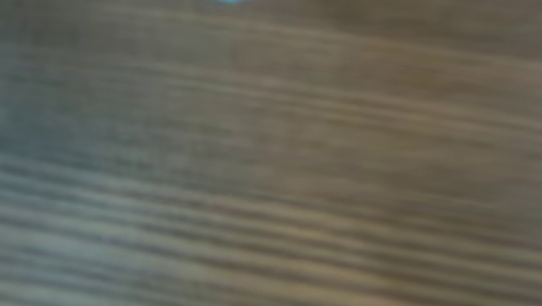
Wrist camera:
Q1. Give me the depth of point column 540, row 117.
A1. That's 14.9 centimetres.

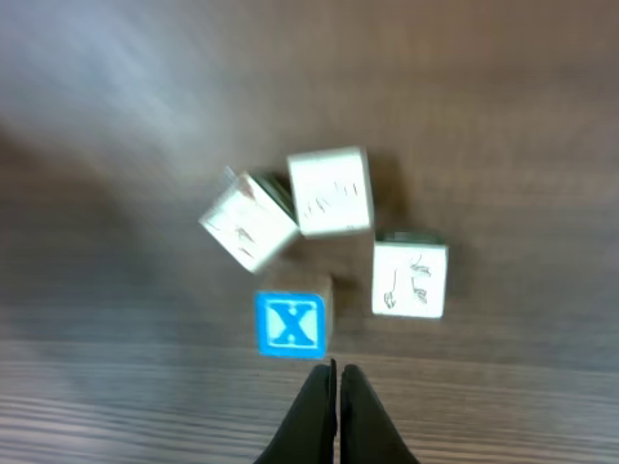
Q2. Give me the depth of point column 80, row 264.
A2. That's 23.1 centimetres.

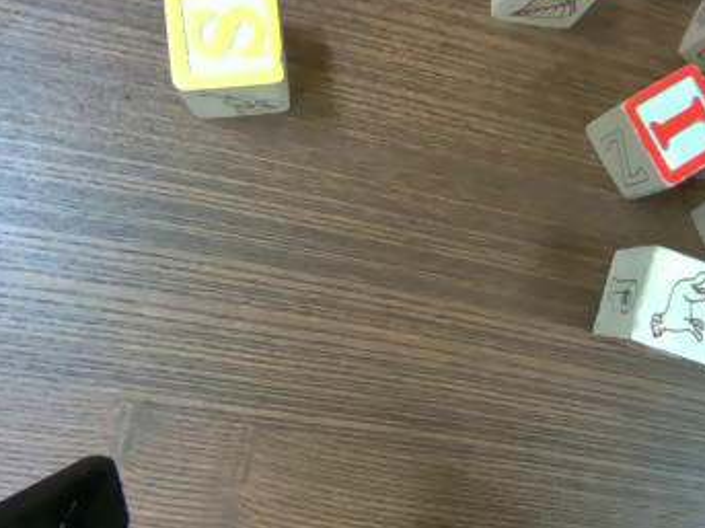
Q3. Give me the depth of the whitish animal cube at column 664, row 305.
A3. That's 18.8 centimetres.

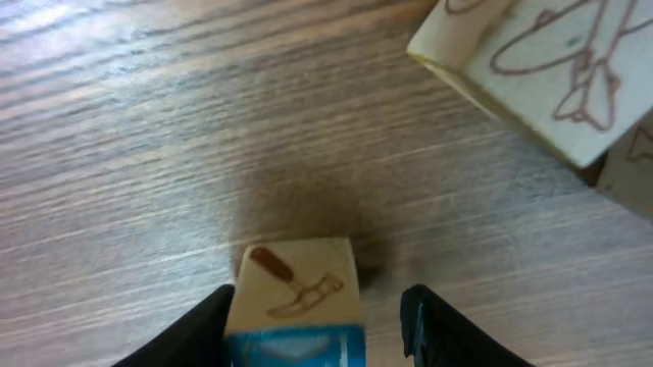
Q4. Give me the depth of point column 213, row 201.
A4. That's 8.7 centimetres.

